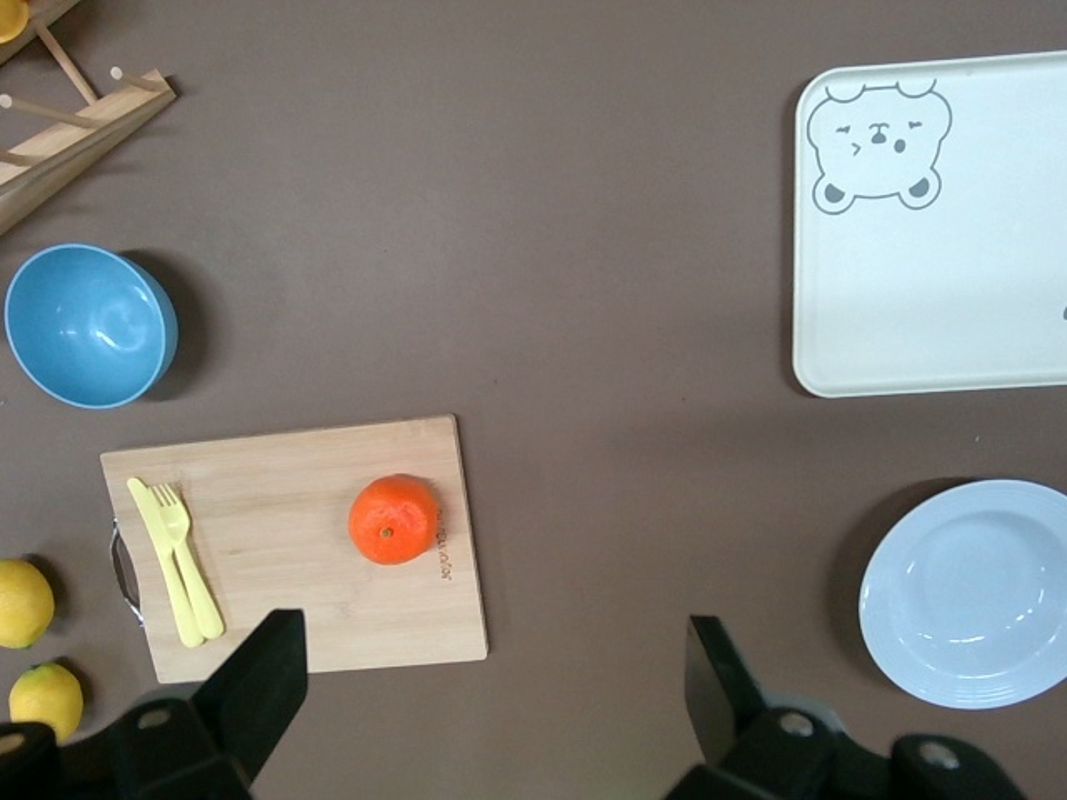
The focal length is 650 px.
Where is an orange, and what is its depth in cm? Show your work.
Position in the image: (394, 512)
Edge pixels: (393, 475), (393, 564)
Apparent span = 564 − 475 = 89 px
Real span ≈ 7.4 cm
Depth = focal length × real span / apparent span = 650 × 7.4 / 89 = 54.0 cm
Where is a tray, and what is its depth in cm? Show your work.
Position in the image: (931, 229)
Edge pixels: (930, 62), (930, 390)
Apparent span = 390 − 62 = 328 px
Real span ≈ 26.8 cm
Depth = focal length × real span / apparent span = 650 × 26.8 / 328 = 53.1 cm
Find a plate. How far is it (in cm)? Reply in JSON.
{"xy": [964, 582], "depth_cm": 59.3}
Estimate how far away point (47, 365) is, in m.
0.545
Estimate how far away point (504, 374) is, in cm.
57.5
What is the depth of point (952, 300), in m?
0.547
